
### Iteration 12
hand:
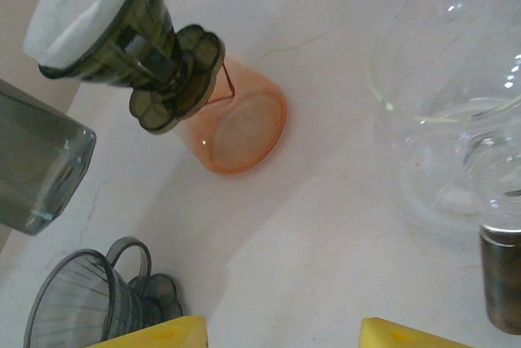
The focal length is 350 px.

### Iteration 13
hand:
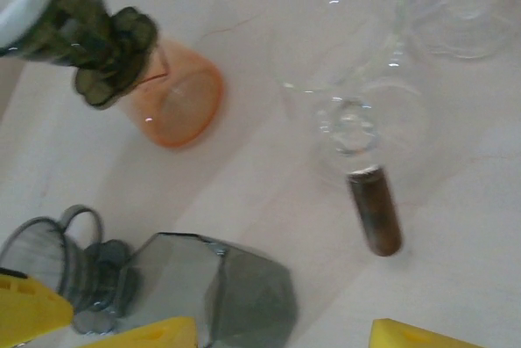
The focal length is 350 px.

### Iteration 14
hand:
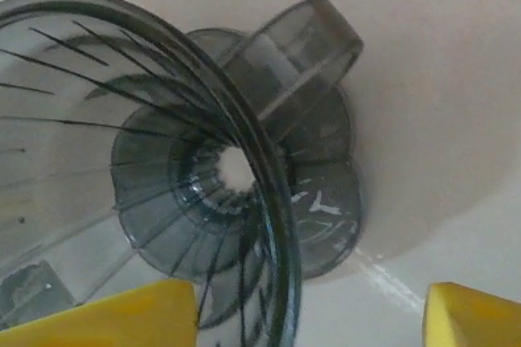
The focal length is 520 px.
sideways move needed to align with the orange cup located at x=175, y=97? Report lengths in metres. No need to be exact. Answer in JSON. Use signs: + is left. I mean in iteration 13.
{"left_m": 0.12}
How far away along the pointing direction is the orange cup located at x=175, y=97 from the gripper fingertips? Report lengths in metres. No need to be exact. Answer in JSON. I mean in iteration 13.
{"value_m": 0.33}
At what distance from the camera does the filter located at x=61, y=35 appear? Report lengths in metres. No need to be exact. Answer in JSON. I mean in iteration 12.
{"value_m": 0.20}
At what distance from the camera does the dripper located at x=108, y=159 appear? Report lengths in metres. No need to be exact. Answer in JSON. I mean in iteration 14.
{"value_m": 0.16}
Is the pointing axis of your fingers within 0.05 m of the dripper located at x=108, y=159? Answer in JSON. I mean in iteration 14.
{"value": false}
